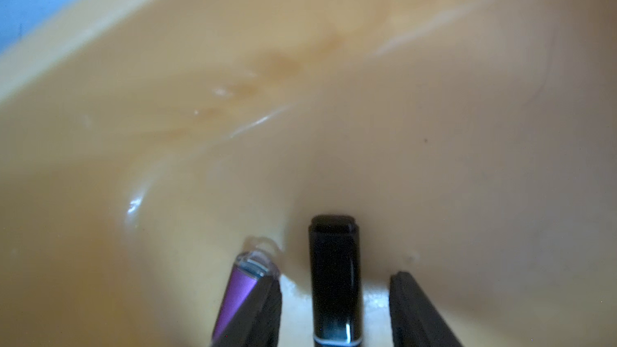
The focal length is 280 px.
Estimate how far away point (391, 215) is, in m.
0.097
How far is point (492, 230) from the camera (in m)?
0.092
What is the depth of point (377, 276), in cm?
10.0
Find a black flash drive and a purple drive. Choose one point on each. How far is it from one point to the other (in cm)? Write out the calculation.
Black flash drive: pixel (335, 273), depth ≈ 9.3 cm
Purple drive: pixel (253, 264), depth ≈ 10.2 cm
Difference in the image plane ≈ 3.0 cm
Depth difference = 10.2 - 9.3 = 0.9 cm
Total distance = √(difference in the image plane² + depth difference²) = √(3.0² + 0.9²) = 3.1 cm
